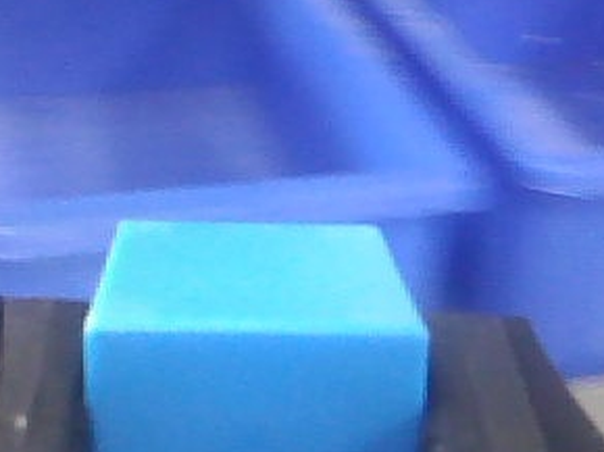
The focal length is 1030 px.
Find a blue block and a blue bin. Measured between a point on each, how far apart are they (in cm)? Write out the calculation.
Blue block: at (259, 350), depth ≈ 10.2 cm
Blue bin: at (32, 80), depth ≈ 88.8 cm
Offset in the image plane ≈ 18.6 cm
Depth offset = 88.8 − 10.2 = 78.6 cm
Straight-line distance = √(offset in the image plane² + depth offset²) = √(18.6² + 78.6²) = 80.8 cm
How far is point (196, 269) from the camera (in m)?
0.114
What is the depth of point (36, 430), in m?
0.096
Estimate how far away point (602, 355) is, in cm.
60.1
